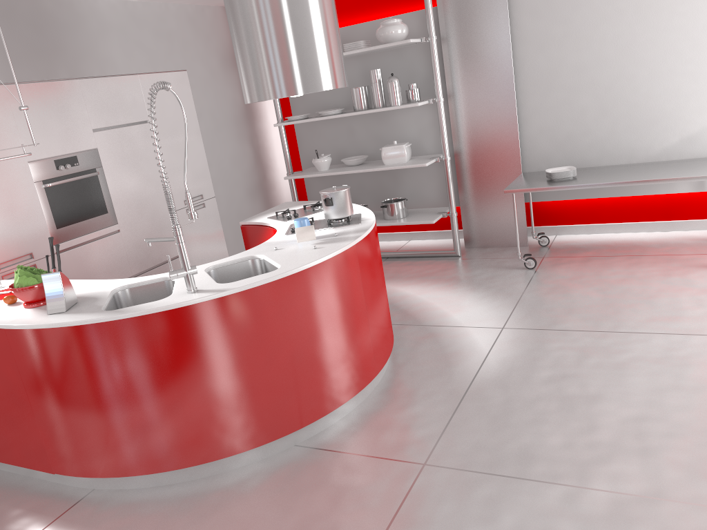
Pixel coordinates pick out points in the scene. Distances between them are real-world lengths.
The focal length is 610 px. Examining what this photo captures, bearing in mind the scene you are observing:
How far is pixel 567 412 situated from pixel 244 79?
2.52 meters

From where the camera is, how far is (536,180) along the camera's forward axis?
5.01m

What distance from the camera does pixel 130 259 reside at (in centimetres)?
493

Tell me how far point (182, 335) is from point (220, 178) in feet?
11.4

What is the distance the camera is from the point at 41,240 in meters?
4.24

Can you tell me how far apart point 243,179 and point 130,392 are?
381 centimetres

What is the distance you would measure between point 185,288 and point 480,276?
9.37 ft

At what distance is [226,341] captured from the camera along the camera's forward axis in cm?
274

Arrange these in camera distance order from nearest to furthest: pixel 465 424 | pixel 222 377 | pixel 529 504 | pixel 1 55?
1. pixel 529 504
2. pixel 222 377
3. pixel 465 424
4. pixel 1 55

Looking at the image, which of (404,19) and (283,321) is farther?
(404,19)

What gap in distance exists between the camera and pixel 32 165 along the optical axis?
4196 millimetres

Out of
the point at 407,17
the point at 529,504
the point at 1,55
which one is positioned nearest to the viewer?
the point at 529,504

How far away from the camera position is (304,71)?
3441 millimetres

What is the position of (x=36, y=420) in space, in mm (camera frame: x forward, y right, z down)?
(2893, -1499, 736)

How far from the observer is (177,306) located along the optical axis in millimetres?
2641

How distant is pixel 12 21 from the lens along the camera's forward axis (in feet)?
13.4

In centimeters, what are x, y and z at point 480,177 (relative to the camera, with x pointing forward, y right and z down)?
(561, 116, -81)

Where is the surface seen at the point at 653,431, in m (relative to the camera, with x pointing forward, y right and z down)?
(2.68, 1.32, 0.73)

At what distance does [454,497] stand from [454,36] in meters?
4.10

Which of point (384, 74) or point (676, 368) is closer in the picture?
point (676, 368)

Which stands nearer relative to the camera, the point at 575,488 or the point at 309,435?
the point at 575,488

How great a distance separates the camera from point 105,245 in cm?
472

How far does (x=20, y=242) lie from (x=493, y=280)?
345 cm
